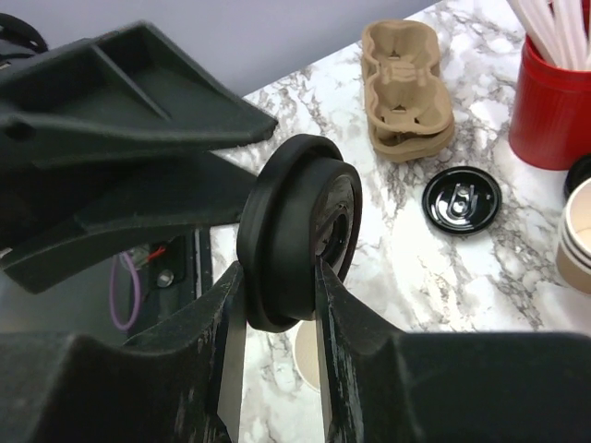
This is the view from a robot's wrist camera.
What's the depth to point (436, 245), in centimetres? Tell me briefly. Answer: Along the camera's viewing axis, point (436, 245) is 44.7 centimetres out.
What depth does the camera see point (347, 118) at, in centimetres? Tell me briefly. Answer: Measured from the camera, point (347, 118) is 59.2 centimetres away.
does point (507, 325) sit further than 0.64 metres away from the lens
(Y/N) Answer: N
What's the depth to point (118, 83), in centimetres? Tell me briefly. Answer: In this image, the depth of point (118, 83) is roughly 13.9 centimetres.
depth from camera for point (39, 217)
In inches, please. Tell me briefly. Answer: In camera coordinates, point (39, 217) has a depth of 5.8 inches.
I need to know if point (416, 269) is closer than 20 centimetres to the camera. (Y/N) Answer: N
